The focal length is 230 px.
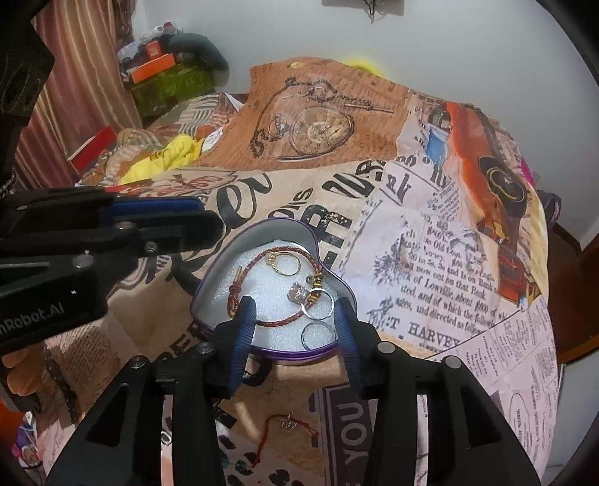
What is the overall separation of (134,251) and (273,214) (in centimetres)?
14.2

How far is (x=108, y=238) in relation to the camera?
0.061m

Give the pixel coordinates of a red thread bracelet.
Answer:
(288,423)

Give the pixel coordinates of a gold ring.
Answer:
(286, 264)

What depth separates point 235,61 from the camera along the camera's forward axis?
1.143 metres

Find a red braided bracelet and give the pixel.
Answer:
(279, 322)

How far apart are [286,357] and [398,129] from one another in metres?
0.407

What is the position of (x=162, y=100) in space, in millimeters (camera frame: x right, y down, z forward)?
(-813, -924, 1068)

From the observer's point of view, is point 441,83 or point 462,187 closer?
point 462,187

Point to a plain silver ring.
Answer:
(316,333)

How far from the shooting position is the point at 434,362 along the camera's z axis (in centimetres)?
6.6

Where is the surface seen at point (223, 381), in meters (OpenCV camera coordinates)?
(-0.022, 0.043, 0.062)

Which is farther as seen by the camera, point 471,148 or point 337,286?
point 471,148

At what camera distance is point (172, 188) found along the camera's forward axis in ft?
0.923

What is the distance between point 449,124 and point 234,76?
1.447 metres

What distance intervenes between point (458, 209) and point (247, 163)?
37.7 cm

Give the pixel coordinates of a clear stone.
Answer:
(297, 293)

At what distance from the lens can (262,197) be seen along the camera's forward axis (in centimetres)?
25.3

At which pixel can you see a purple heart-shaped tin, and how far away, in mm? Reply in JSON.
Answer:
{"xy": [262, 228], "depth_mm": 169}

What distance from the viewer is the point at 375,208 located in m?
0.195

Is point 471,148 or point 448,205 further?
point 471,148

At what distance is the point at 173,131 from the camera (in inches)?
30.46

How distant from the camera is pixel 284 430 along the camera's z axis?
0.111 m
